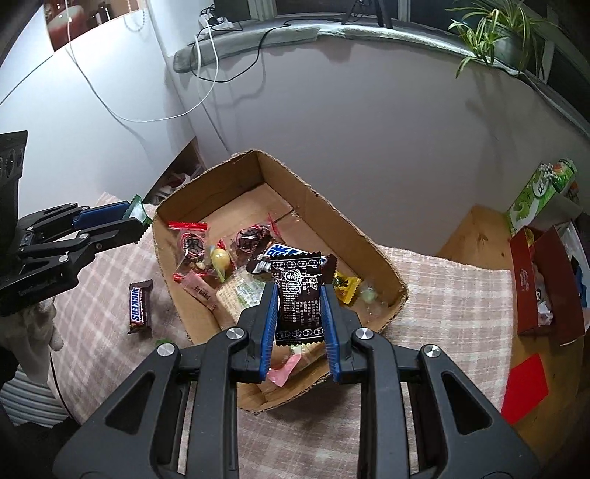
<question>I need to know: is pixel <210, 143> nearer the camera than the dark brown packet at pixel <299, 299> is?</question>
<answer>No</answer>
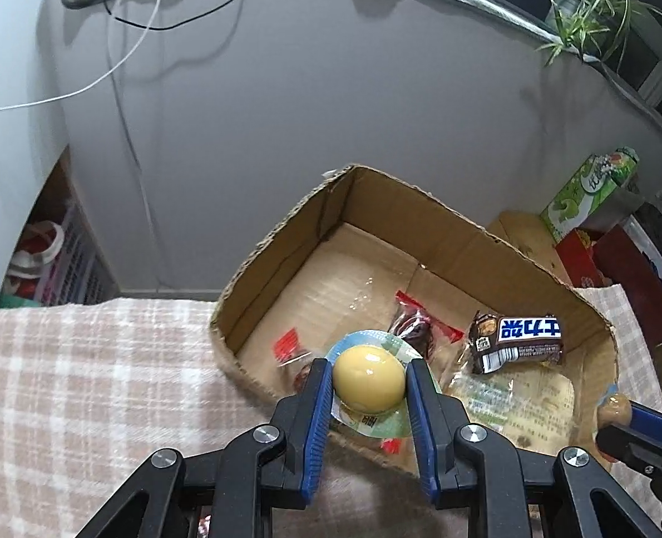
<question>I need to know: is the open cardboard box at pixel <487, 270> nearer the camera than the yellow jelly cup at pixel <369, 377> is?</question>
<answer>No</answer>
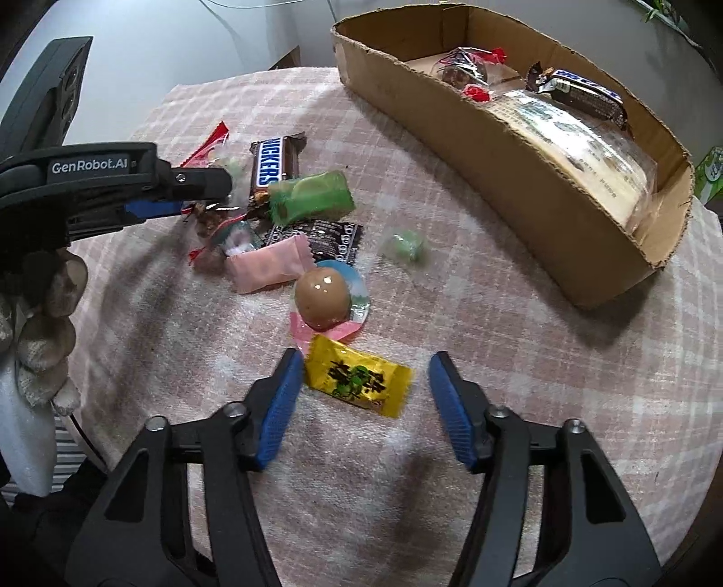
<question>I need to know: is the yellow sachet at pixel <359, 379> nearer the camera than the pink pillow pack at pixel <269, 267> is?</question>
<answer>Yes</answer>
